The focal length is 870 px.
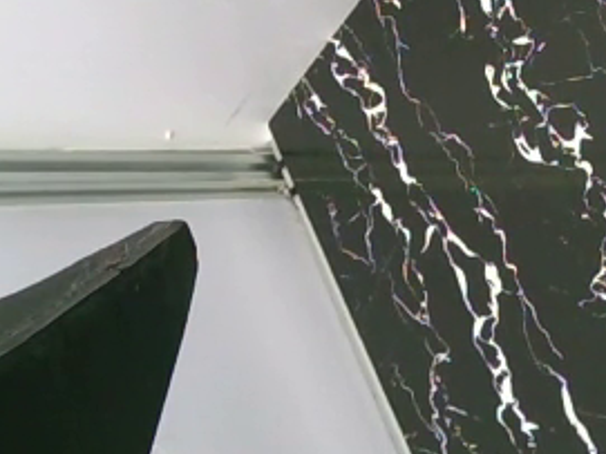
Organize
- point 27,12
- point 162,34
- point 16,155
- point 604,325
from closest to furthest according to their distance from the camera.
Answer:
point 604,325, point 27,12, point 162,34, point 16,155

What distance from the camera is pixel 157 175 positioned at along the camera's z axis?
727mm

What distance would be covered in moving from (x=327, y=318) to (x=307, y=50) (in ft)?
0.708

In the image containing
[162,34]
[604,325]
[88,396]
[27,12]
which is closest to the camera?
[88,396]

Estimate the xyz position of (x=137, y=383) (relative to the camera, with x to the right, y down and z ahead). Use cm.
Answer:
(-2.3, 2.2, 13.2)

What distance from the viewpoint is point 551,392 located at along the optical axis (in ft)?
1.750

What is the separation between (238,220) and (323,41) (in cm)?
17.3

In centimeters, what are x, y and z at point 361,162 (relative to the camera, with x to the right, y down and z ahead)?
(4.5, -5.0, 66.9)

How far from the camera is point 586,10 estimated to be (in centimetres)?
49.4

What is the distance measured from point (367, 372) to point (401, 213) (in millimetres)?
129

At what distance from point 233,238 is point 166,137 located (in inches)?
3.95

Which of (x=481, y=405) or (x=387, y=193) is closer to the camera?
(x=481, y=405)

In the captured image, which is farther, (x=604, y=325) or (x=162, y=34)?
(x=162, y=34)

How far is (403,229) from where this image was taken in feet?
2.082

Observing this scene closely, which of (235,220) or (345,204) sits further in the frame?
(235,220)

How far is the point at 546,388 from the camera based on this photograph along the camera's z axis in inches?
21.07

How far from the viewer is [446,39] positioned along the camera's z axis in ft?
1.933

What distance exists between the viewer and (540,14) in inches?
20.57

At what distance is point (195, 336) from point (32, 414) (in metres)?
0.588

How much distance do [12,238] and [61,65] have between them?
0.131m

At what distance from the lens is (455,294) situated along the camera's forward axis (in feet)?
1.954

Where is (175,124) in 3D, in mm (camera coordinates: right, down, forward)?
(-100, -83, 718)

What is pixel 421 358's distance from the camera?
2.053 ft
